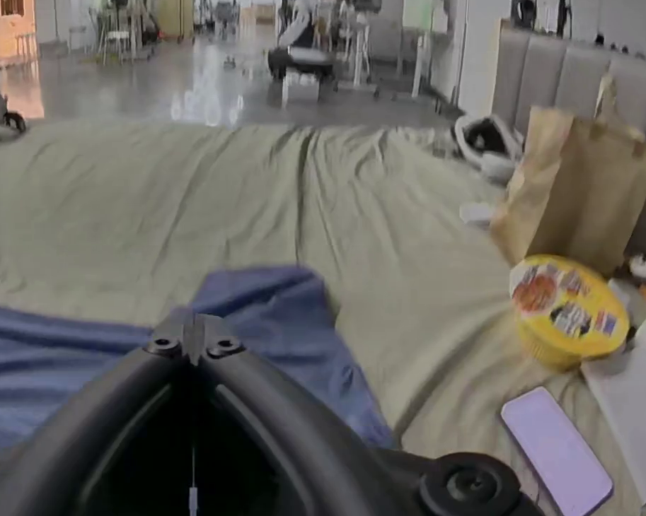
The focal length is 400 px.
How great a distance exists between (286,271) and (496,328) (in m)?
0.29

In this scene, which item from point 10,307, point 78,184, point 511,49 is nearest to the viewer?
point 10,307

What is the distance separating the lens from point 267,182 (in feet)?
2.62

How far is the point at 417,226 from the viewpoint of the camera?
2.357ft

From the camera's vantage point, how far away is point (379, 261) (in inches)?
24.44

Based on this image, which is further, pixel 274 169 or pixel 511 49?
pixel 511 49

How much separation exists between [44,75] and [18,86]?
1.963 feet

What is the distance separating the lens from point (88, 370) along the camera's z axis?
1.195 ft

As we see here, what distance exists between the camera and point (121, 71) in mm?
4147

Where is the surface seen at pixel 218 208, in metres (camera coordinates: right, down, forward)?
(-0.181, -0.084, 0.683)

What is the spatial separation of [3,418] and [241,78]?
14.515ft

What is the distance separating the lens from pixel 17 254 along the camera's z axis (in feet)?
1.55

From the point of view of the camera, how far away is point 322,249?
627 mm

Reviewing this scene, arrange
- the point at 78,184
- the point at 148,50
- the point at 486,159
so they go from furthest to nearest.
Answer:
the point at 148,50
the point at 486,159
the point at 78,184

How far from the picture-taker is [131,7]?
4.85 meters

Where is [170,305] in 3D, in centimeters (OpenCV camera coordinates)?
(-18.2, 6.4, 47.1)

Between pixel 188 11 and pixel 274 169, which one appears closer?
pixel 274 169

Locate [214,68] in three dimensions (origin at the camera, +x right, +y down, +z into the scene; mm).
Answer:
(-1283, -2352, 4500)

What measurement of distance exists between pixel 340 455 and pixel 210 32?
7.39 meters

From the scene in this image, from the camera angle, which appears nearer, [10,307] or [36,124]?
[10,307]

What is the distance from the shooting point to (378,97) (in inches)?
149.32

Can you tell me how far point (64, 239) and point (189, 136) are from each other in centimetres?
55.1

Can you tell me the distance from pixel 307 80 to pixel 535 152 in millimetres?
3243
